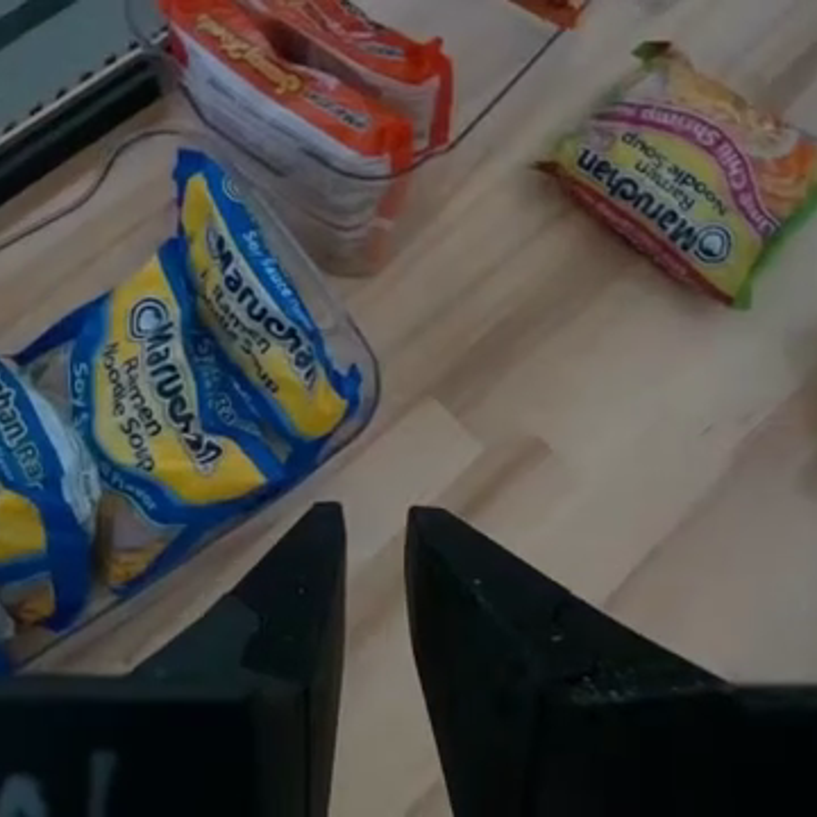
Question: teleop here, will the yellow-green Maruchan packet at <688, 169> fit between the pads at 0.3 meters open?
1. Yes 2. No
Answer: 1

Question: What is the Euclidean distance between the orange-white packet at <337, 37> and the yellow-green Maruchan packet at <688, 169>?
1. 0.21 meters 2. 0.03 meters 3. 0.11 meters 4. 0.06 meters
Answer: 1

